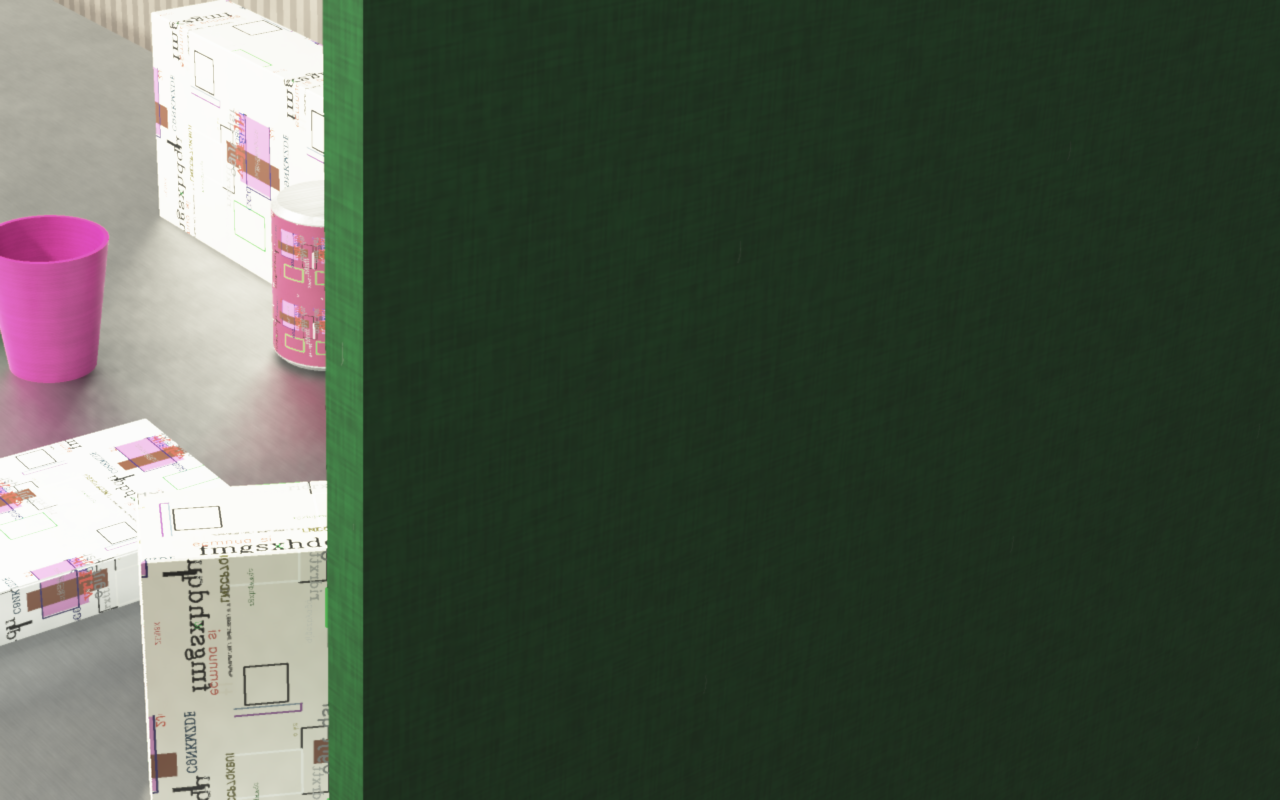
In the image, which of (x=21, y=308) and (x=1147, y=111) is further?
(x=21, y=308)

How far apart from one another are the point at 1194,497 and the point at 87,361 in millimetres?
759

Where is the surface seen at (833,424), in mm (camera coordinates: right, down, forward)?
(72, 9, 864)

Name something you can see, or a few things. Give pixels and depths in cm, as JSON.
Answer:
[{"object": "box", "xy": [235, 641], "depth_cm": 102.8}]

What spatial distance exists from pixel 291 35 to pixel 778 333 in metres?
0.913

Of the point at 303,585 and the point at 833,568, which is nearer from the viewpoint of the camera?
the point at 833,568

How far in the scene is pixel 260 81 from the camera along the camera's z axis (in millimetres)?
1592

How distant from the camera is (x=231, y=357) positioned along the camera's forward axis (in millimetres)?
1545

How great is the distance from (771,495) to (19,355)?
78.0 cm

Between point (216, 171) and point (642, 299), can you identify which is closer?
point (642, 299)

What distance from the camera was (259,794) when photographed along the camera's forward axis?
106.8 centimetres

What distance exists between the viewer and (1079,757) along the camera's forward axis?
42.88 inches

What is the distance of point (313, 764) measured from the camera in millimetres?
1067

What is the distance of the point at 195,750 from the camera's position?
3.442 ft

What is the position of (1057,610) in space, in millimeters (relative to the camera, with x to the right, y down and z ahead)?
(185, 93, 1025)

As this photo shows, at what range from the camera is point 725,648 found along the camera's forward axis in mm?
871

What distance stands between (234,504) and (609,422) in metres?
0.322

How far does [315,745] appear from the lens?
1063mm
